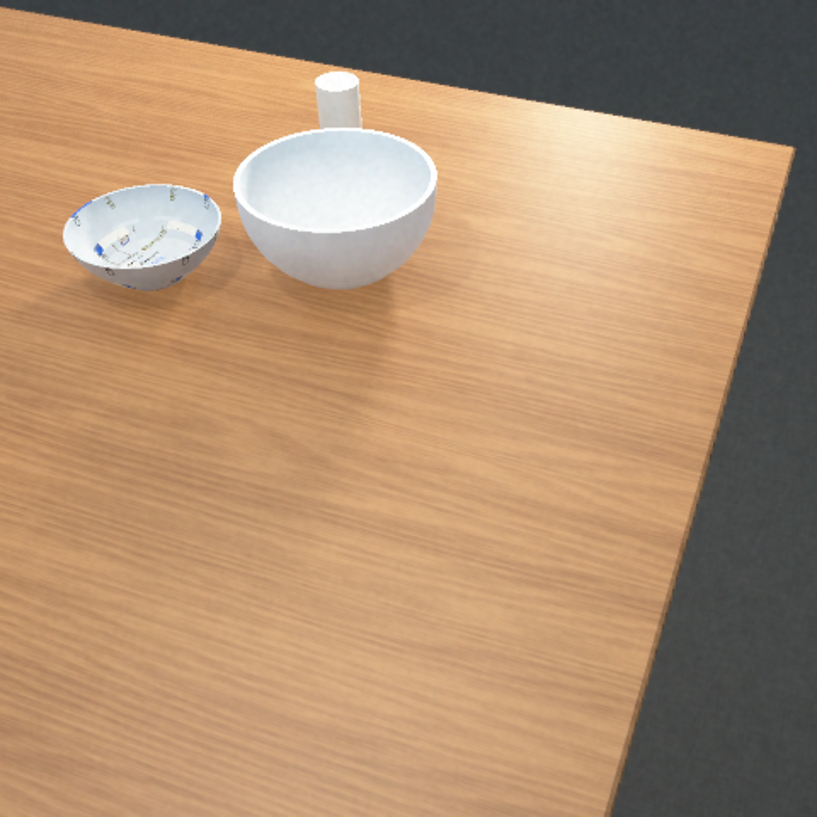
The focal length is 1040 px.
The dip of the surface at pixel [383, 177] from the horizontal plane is 70 deg.
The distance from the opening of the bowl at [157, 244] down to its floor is 2.9 centimeters.
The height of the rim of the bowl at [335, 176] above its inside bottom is 6.6 centimeters.
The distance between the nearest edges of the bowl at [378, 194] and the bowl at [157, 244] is 1.7 centimeters.
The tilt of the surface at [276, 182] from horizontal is 75 deg.
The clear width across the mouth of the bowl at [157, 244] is 9.5 centimeters.
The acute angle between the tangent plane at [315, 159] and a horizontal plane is 80 deg.
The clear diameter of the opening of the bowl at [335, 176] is 12.0 centimeters.
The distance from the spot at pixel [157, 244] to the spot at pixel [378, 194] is 15.3 centimeters.
